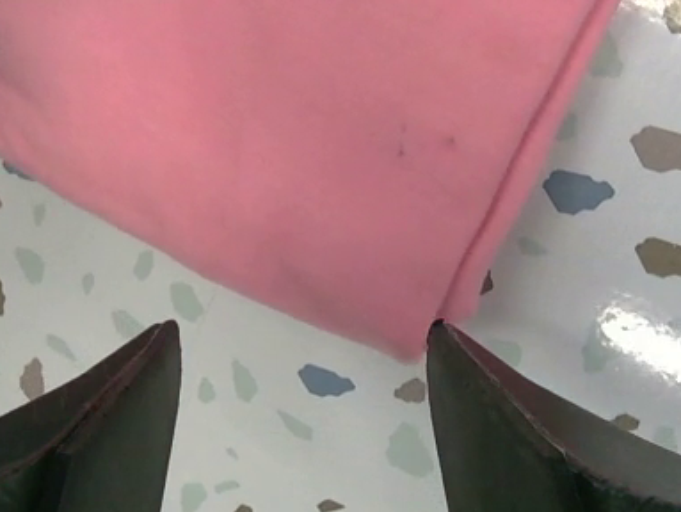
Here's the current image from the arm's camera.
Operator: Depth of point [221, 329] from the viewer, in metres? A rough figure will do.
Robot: It's about 0.25 metres away.
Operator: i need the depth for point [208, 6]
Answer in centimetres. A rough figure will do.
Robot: The camera is 19 centimetres from point [208, 6].
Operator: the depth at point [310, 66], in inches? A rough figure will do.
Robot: Approximately 7 inches.
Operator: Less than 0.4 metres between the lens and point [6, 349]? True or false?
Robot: true
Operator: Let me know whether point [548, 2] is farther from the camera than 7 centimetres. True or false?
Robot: true
